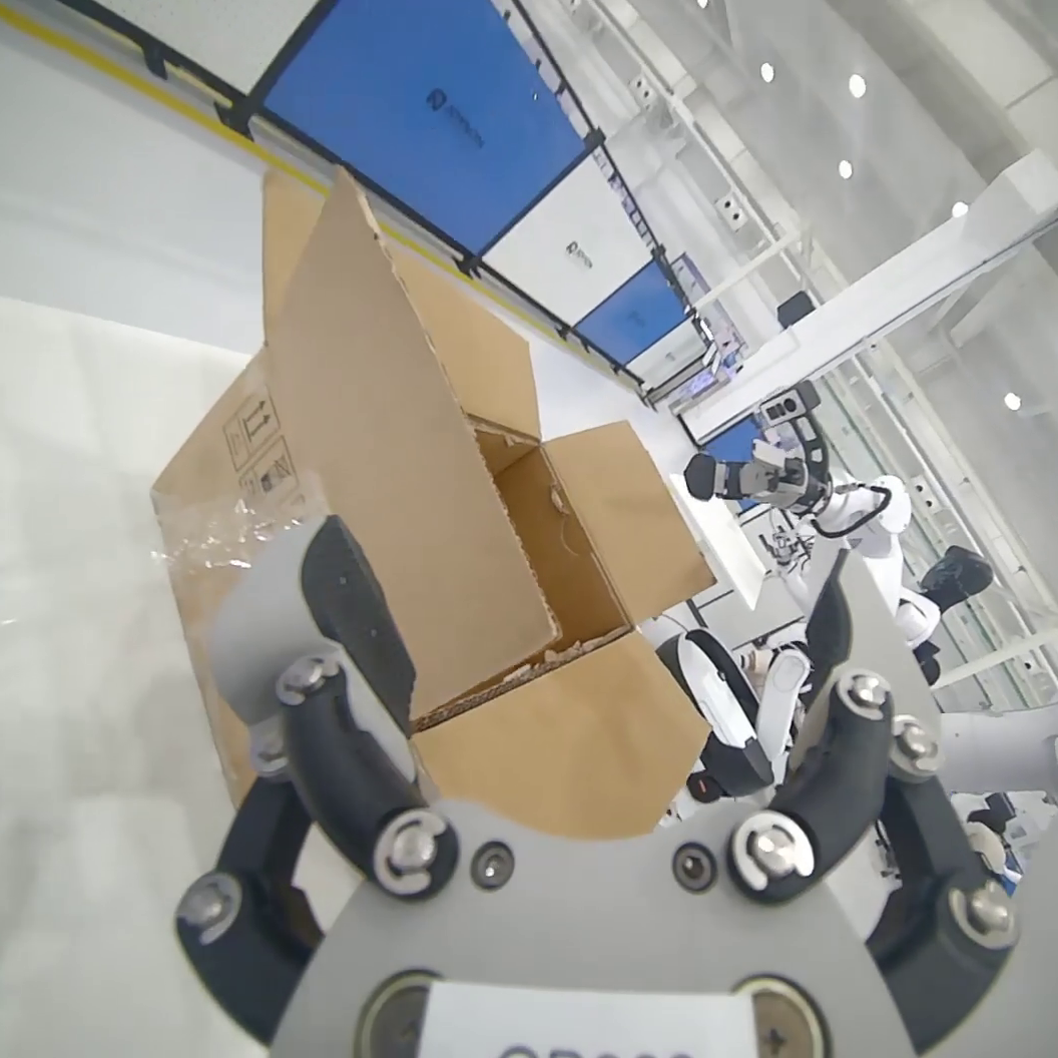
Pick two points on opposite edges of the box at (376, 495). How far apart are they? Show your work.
Actual size ≈ 48.2 cm
Opposite edges: (163, 473), (687, 529)
Size in the image = √((687 − 163)² + (529 − 473)²) = 527 px
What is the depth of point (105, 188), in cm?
115.4
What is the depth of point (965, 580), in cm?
175.8
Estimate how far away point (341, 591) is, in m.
0.10
